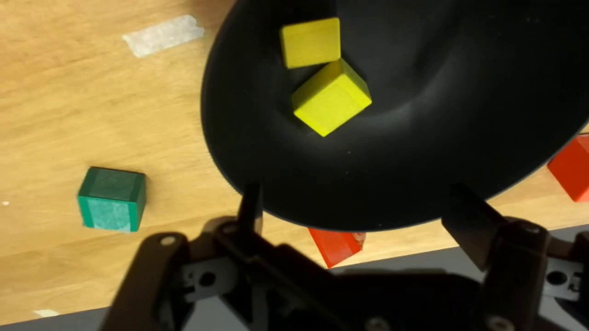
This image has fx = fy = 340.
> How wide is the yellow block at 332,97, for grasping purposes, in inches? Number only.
1.6
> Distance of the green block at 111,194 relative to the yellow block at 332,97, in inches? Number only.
6.5
